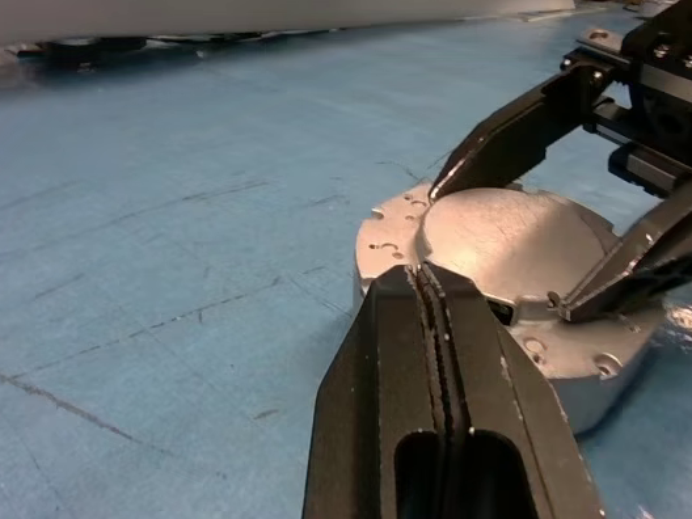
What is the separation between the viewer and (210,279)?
0.21m

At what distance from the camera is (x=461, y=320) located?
3.03 inches

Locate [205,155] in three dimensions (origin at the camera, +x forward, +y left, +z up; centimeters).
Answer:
(32.8, 8.8, 6.5)

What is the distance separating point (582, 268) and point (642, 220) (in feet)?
0.07

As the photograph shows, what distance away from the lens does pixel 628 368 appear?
12.9 centimetres

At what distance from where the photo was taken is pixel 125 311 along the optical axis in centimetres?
19.7

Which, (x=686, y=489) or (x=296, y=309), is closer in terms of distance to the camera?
(x=686, y=489)

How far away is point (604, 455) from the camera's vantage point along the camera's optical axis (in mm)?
144

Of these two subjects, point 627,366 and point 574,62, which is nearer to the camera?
point 627,366

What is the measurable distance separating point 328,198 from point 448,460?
0.721 ft

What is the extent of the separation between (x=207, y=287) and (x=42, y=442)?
76 millimetres

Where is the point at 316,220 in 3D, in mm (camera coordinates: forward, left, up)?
(252, 14, 19)

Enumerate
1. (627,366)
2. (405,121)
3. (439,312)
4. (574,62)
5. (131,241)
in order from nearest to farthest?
(439,312) < (627,366) < (574,62) < (131,241) < (405,121)

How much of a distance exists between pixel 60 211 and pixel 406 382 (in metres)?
0.25

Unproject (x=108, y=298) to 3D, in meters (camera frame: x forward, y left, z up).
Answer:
(0.203, 0.091, -0.015)

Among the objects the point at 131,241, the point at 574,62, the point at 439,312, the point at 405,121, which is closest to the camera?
the point at 439,312

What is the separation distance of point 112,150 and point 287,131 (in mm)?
114

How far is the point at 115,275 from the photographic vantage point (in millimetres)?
216

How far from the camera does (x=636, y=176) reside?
6.93 inches

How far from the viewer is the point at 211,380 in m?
0.17

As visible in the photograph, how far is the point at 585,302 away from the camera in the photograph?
12.9 cm

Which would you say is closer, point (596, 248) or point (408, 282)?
point (408, 282)

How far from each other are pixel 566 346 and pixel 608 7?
3.883 ft
